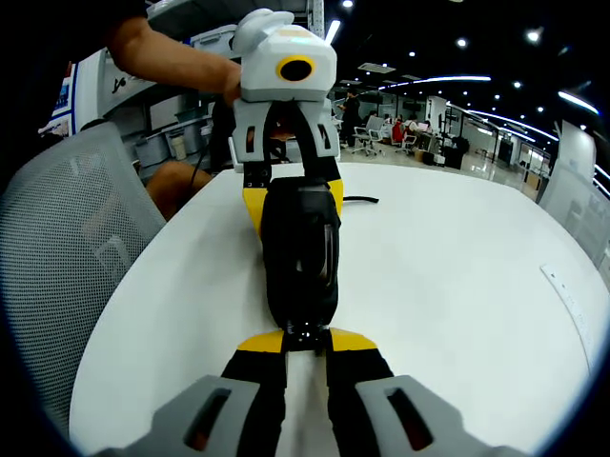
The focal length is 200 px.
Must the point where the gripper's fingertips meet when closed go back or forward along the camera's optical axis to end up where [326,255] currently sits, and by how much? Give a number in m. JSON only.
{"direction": "back", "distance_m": 0.019}

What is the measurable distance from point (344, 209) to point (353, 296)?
0.149m

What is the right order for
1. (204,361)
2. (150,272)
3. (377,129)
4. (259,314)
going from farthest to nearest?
1. (377,129)
2. (150,272)
3. (259,314)
4. (204,361)

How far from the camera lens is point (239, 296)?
0.153 meters

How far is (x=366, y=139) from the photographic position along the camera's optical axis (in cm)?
387.2

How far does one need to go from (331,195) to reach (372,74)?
6.371m

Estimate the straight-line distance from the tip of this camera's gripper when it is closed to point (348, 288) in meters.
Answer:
0.049

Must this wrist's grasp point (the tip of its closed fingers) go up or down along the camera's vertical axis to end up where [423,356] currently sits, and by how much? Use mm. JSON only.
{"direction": "down", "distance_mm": 22}

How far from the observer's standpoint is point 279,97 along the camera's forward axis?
140 mm

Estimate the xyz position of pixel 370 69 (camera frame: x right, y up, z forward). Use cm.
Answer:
(163.4, 441.0, 386.5)

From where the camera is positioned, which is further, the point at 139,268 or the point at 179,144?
the point at 179,144

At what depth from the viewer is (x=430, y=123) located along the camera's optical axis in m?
3.997

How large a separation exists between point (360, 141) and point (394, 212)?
4.413 metres

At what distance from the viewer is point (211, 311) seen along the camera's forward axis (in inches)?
5.40

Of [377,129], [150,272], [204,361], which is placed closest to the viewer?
[204,361]

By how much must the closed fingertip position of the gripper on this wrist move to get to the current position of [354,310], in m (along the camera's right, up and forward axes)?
(0.030, 0.005, 0.016)

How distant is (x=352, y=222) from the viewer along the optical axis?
24.8cm

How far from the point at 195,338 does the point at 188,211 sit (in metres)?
0.230

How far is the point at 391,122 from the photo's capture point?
4.430 meters

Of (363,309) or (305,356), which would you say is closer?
(305,356)

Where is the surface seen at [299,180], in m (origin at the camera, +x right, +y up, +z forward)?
(-0.006, 0.034, 0.124)

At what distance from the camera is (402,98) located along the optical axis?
14.670ft

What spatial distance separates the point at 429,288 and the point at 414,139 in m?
4.999

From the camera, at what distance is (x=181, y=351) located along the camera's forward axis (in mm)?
104

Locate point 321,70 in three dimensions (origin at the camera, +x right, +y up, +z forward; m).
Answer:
(0.009, 0.124, 0.115)

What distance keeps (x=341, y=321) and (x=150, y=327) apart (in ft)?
0.514
